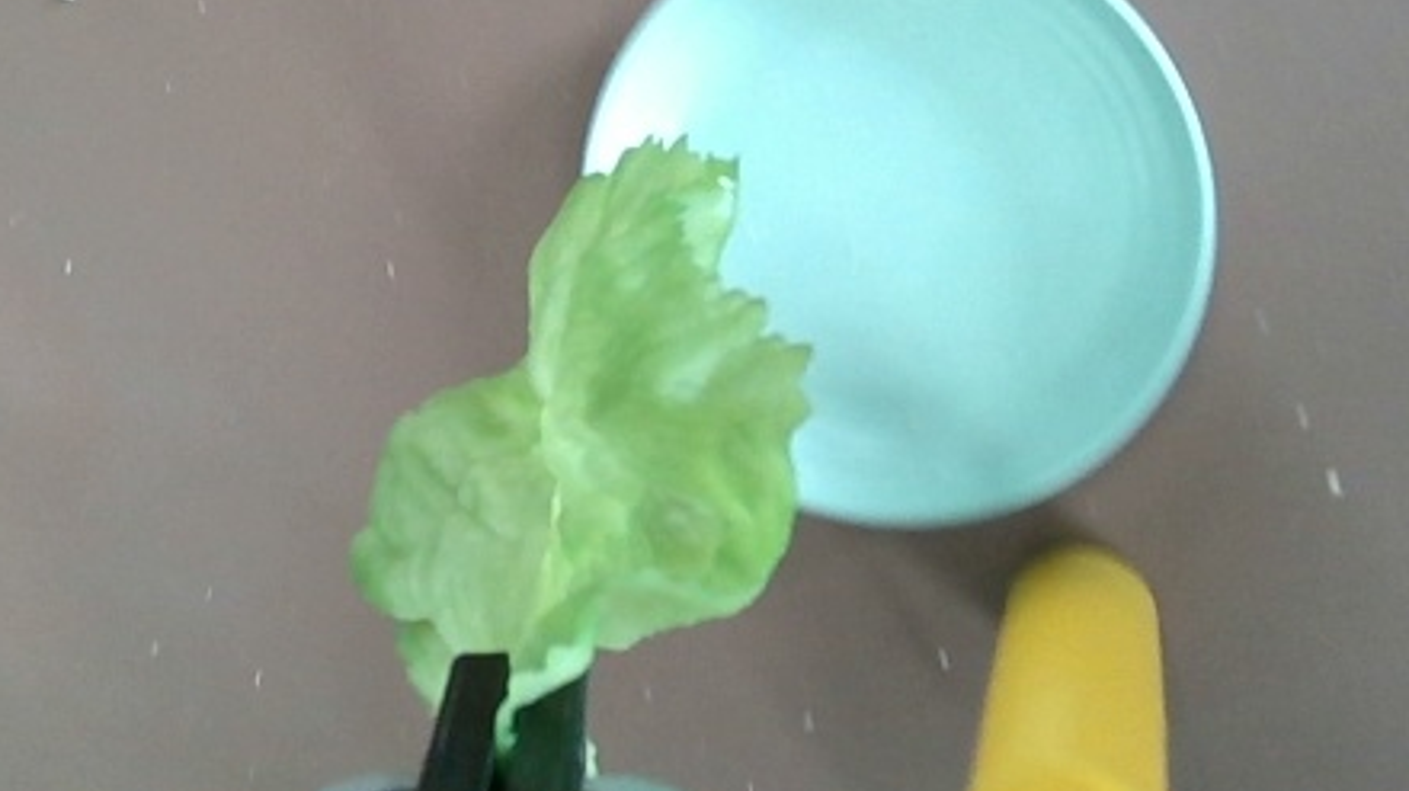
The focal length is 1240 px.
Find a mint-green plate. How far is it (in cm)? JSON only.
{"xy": [949, 212], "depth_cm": 40.3}
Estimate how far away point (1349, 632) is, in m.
0.389
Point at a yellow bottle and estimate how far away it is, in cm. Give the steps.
Position in the image: (1071, 741)
Endpoints: (971, 768), (1167, 768)
Size in pixels = 1167 - 971 = 196 px
Physical size: about 4.9 cm
Depth = focal length * physical size / size in pixels = 1240 * 4.9 / 196 = 31.0 cm
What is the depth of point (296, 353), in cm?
52.4
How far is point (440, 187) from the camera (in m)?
0.479
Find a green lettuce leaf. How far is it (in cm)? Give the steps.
Position in the image: (590, 449)
Endpoints: (506, 375), (770, 574)
Size in pixels = sqrt((770 - 506)^2 + (574 - 375)^2) = 331 px
Physical size: about 4.3 cm
Depth = focal length * physical size / size in pixels = 1240 * 4.3 / 331 = 16.1 cm
